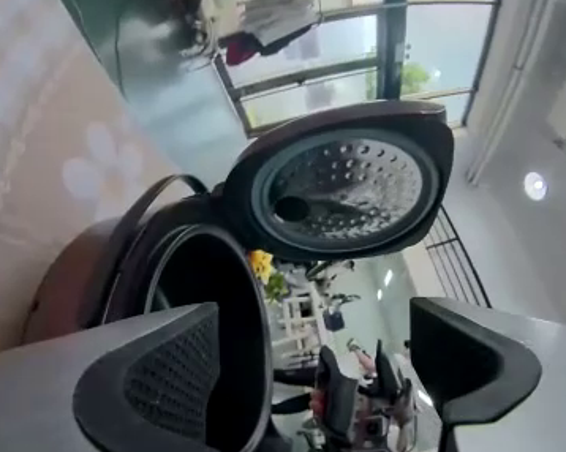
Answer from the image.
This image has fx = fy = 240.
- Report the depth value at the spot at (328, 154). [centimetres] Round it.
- 22cm
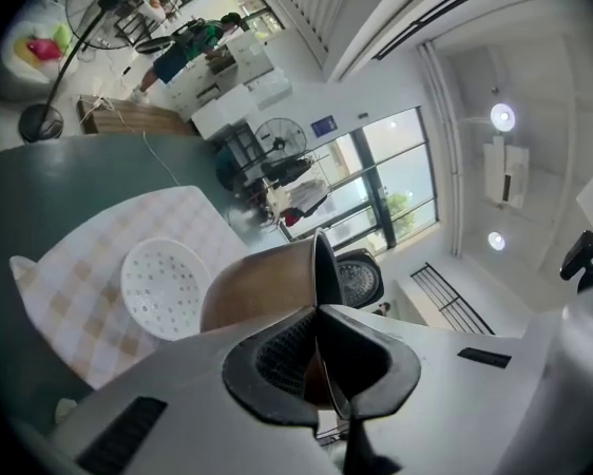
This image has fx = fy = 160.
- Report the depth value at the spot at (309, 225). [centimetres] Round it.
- 388cm
